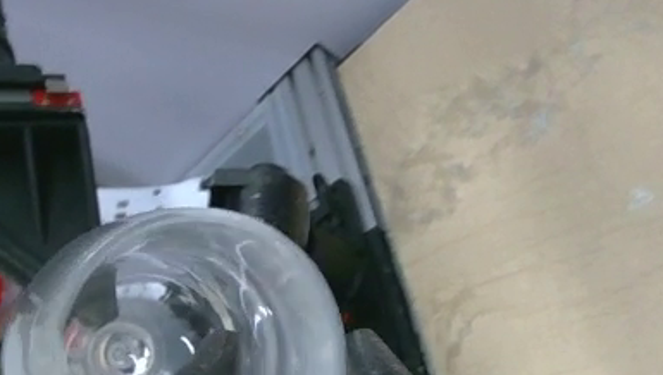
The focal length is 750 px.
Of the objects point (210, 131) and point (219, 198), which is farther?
point (210, 131)

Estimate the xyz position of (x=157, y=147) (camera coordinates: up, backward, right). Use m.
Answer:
(0.046, -0.876, -0.204)

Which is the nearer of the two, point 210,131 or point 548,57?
point 548,57

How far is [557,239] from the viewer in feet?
1.685

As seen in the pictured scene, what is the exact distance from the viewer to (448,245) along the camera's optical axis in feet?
1.905

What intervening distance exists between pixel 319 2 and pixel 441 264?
1.085 feet

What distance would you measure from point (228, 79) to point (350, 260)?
31.2 centimetres

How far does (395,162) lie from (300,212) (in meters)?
0.147

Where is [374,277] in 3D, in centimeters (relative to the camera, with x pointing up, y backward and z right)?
(-7.4, -60.3, 3.4)

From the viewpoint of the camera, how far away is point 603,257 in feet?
1.590

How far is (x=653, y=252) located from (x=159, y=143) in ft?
1.902

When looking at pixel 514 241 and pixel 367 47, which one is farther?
pixel 367 47

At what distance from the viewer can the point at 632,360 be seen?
0.440 m

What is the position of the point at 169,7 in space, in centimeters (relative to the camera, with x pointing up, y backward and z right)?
(17.5, -74.9, -16.0)

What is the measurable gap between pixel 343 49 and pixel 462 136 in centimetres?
24.9

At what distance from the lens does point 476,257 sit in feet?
1.824

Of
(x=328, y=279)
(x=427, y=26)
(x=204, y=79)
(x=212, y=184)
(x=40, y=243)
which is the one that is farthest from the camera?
(x=204, y=79)

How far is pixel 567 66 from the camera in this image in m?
0.574

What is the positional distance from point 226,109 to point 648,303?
0.534m

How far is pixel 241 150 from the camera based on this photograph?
84.8cm

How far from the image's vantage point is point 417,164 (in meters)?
0.644

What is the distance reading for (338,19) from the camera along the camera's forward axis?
79.5cm

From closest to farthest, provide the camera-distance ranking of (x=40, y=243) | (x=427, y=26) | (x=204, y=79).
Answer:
(x=40, y=243) < (x=427, y=26) < (x=204, y=79)
